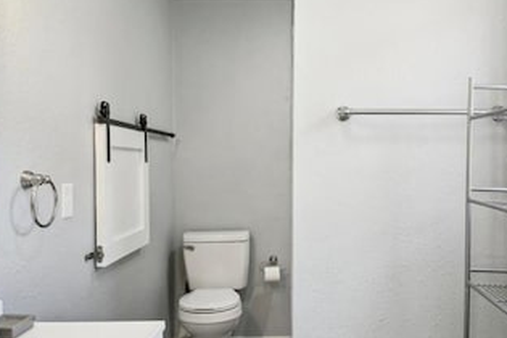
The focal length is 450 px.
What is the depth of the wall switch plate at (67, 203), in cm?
165.9
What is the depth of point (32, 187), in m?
1.433
